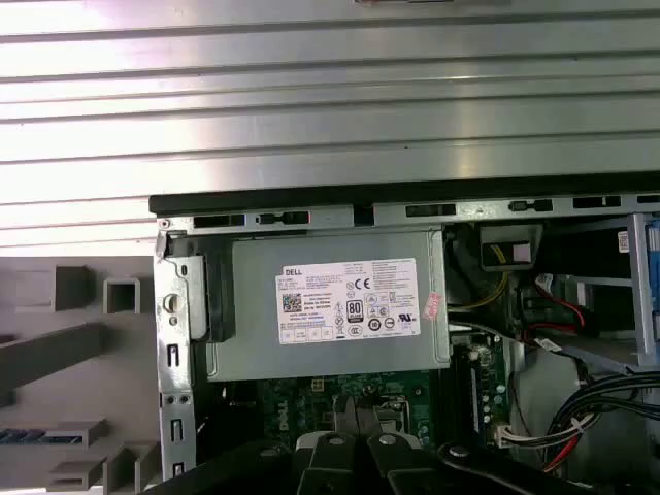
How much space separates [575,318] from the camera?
1.038ft

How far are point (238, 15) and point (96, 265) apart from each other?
26.8 cm

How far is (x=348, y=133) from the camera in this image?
38.4cm

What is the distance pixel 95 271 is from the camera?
370mm

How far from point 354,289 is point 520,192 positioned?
0.338 ft

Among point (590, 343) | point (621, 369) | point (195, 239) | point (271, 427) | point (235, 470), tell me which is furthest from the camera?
point (271, 427)

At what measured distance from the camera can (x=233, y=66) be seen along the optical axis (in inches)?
15.12

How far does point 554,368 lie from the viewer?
0.382 meters

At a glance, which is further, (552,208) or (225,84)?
(225,84)

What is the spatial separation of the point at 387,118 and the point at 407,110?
0.021 m

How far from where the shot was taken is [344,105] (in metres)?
0.385

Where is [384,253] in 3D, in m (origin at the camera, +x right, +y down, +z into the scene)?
(0.030, 0.000, 0.225)

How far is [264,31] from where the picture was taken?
1.262 feet

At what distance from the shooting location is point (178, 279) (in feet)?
0.689

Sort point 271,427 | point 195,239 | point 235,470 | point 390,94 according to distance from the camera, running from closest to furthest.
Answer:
point 235,470
point 195,239
point 271,427
point 390,94

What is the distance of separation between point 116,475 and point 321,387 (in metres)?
0.184

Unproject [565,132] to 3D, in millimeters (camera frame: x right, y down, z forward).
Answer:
(227, -115, 388)

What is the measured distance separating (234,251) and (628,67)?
416 millimetres

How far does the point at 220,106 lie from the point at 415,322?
0.915 ft

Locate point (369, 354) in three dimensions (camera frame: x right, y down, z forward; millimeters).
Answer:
(23, 56, 224)

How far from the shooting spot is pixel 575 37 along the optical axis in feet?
1.274

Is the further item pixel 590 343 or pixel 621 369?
pixel 590 343

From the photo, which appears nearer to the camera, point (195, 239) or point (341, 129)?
point (195, 239)
